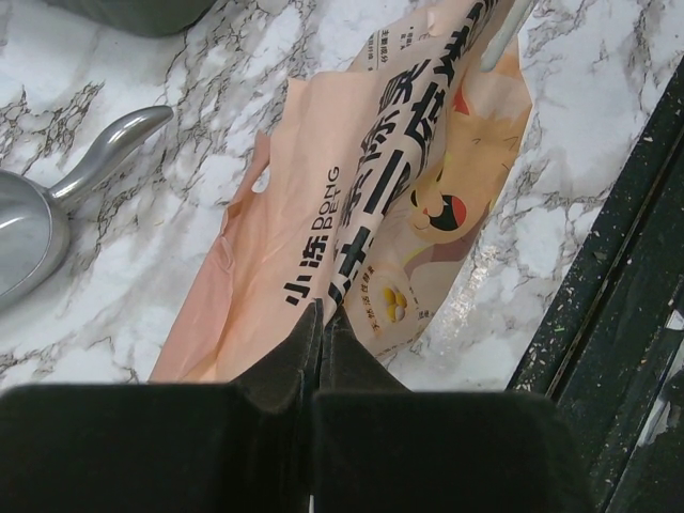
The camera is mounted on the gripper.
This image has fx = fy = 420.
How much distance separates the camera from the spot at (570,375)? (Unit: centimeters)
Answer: 30.4 cm
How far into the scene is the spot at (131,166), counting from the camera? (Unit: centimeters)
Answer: 30.7 cm
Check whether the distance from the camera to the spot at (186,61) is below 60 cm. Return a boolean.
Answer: true
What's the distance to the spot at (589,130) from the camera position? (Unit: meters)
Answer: 0.340 m
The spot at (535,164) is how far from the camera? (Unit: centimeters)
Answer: 33.1 cm
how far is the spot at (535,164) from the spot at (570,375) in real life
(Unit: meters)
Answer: 0.164 m
